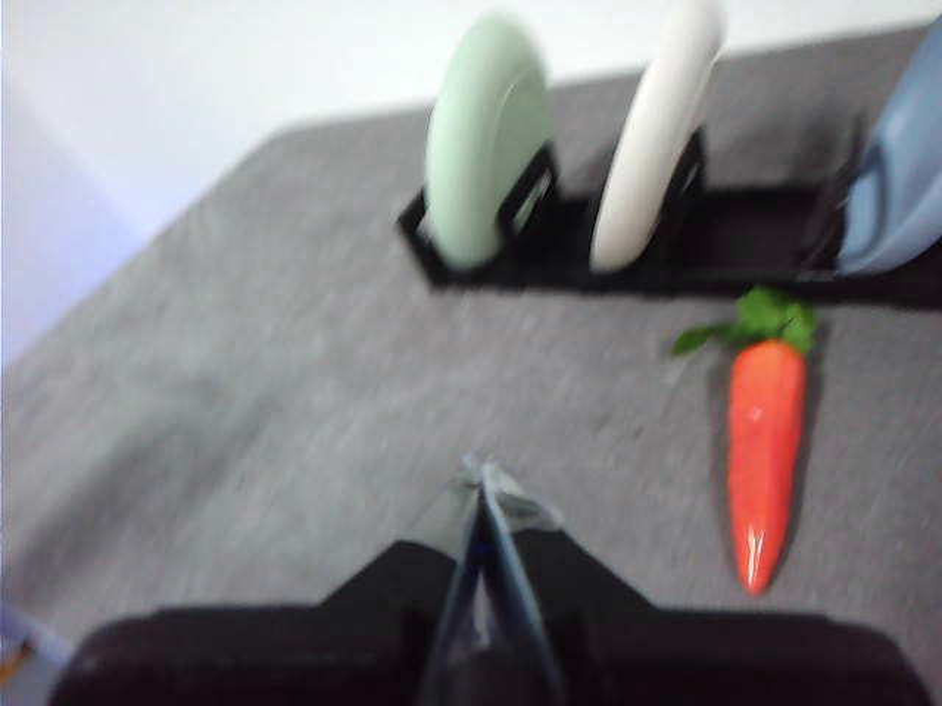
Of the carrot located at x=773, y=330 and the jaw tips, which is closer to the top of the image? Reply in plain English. The carrot located at x=773, y=330 is nearer the top of the image than the jaw tips.
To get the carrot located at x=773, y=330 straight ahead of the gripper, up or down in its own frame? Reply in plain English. To aim directly at the carrot located at x=773, y=330, the end effector must shift, in its own frame, down.
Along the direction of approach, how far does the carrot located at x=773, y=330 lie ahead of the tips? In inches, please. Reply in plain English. Projected onto the approach axis, the distance from the fingertips to the carrot located at x=773, y=330 comes to 10.2 in.
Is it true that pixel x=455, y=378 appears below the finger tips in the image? Nope.
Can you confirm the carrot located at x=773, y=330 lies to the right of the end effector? Yep
